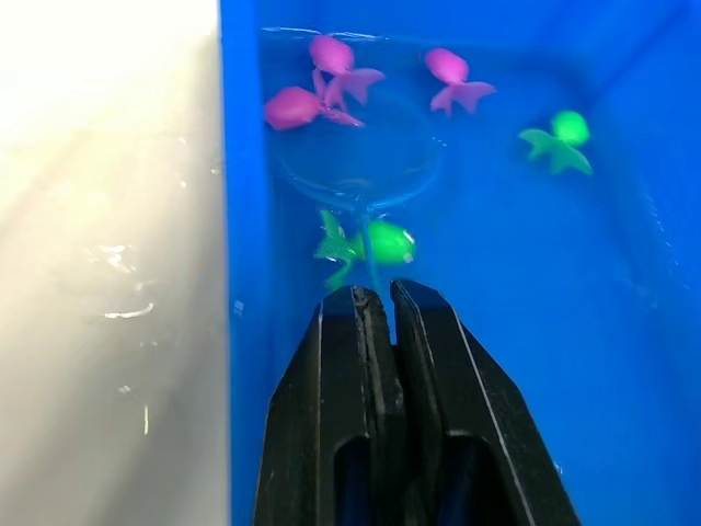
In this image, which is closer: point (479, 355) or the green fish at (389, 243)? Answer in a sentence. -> I'd say point (479, 355).
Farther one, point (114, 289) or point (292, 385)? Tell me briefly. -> Point (114, 289).
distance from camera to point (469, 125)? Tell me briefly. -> 8 inches.
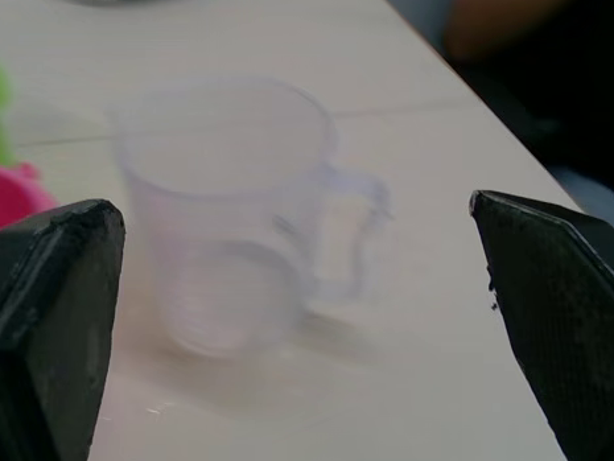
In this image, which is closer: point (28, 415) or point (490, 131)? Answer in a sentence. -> I'd say point (28, 415).
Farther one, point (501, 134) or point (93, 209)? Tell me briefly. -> Point (501, 134).
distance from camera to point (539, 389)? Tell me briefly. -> 3 inches.
